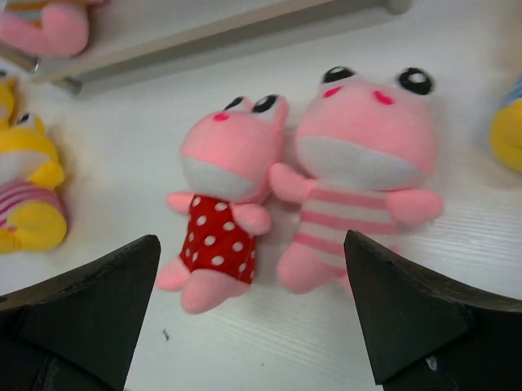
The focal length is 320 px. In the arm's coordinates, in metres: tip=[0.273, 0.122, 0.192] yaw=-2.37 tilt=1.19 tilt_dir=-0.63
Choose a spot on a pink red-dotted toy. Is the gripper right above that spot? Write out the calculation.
Pink red-dotted toy: at (231, 150)
Going straight down, the gripper lands at: (311, 257)
Gap right in the image ≈ -0.053 m
Gap up in the image ≈ 0.085 m
Image right, in the arm's axes = (cos(yaw), sin(yaw)) = (cos(-2.37), sin(-2.37)) = (-0.717, -0.697)
Image up, in the arm's axes = (-sin(yaw), cos(yaw)) = (0.697, -0.717)
Move = gap right × image right + gap up × image up = -0.053 × (-0.717, -0.697) + 0.085 × (0.697, -0.717) = (0.097, -0.024) m
Goal = tip + move = (0.273, 0.122) + (0.097, -0.024) = (0.370, 0.098) m
Length of the move = √(0.097² + (-0.024)²) = 0.100 m
Lined up (within 0.02 m)? 0.100 ≥ 0.02, so no
